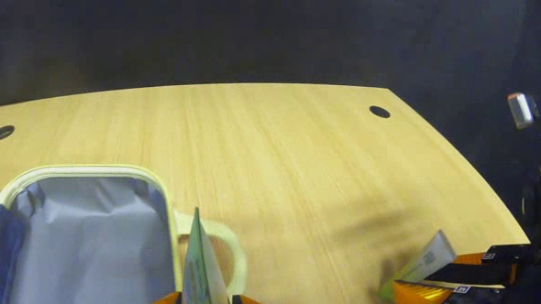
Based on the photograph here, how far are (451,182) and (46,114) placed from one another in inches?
33.73

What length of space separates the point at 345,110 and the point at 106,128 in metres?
0.512

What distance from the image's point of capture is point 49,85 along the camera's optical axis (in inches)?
19.70

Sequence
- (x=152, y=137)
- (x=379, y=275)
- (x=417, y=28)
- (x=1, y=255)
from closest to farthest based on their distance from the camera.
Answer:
(x=1, y=255) → (x=379, y=275) → (x=152, y=137) → (x=417, y=28)

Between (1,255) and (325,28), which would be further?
(325,28)

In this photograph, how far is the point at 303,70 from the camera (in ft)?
2.253

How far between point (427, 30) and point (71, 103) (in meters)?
0.915

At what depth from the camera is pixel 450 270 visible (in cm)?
22.5

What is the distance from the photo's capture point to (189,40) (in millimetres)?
550

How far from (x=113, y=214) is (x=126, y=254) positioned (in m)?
0.069

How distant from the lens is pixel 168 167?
429 millimetres

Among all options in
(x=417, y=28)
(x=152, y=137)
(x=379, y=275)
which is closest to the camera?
(x=379, y=275)

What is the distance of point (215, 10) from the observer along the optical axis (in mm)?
516

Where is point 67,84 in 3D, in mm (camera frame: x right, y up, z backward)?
(-435, 183, -520)

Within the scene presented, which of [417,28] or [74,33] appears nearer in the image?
[74,33]

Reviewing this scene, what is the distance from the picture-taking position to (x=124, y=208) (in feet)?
1.106

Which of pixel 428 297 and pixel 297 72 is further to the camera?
pixel 297 72

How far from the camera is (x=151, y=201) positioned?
33.7cm

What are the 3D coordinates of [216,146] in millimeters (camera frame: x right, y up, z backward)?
(-89, 10, -487)

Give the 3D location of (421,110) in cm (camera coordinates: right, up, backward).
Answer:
(46.5, 14.9, -80.6)

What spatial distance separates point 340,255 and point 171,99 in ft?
1.539

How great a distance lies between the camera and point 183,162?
17.43 inches

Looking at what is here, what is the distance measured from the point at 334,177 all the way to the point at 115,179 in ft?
1.092
